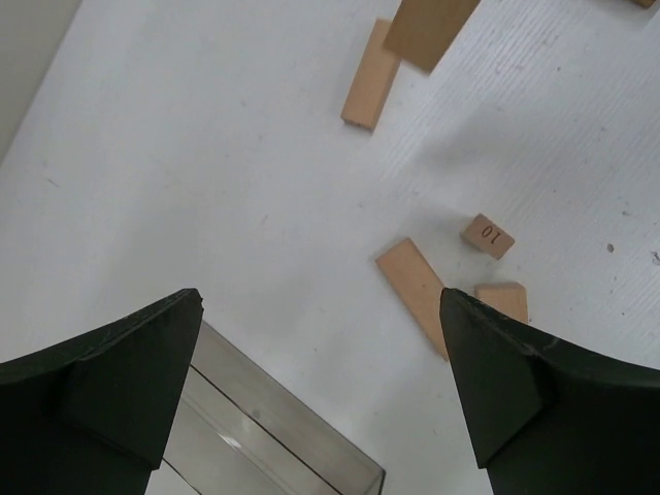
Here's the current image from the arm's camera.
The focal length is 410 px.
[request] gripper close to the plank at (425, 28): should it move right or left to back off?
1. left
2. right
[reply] 1
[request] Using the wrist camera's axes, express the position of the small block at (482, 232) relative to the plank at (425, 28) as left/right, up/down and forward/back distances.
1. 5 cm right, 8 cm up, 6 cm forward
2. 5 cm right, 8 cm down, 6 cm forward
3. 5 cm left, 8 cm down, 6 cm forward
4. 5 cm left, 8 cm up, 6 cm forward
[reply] 2
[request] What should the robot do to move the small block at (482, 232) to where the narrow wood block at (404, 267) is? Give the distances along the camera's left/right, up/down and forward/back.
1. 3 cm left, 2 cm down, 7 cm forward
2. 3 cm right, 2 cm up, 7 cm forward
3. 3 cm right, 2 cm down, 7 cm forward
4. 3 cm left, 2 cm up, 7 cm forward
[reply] 1
